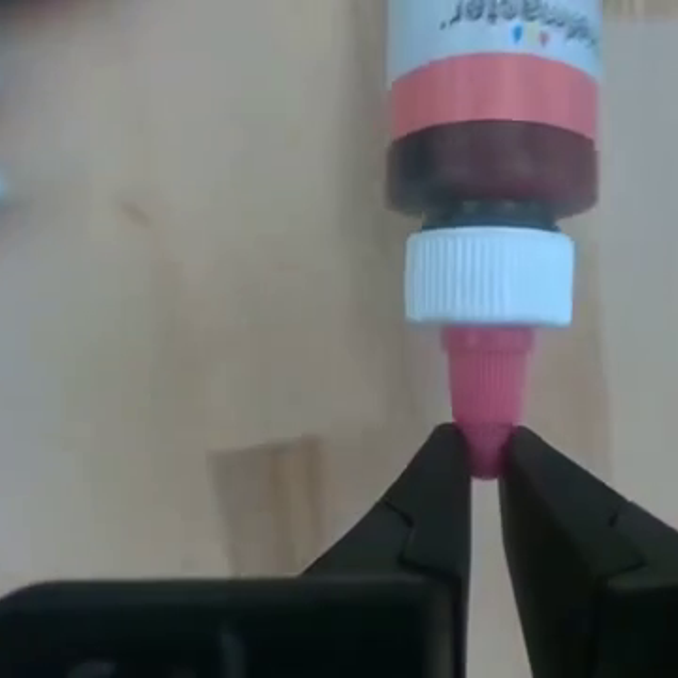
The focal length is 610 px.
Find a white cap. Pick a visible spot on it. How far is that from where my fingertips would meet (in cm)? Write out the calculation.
Where the fingertips would meet: at (482, 446), depth ≈ 10.9 cm
White cap: at (486, 272), depth ≈ 8.9 cm
Ahead = object depth - fingertip depth = 8.9 - 10.9 = -2.0 cm
Right of the fingertips ≈ -0.1 cm
Down from the fingertips ≈ -2.9 cm
Total distance = √(ahead² + right² + down²) = √((-2.0)² + (-0.1)² + (-2.9)²) = 3.5 cm
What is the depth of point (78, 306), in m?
0.120
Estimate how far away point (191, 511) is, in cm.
12.8
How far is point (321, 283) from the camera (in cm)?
12.7
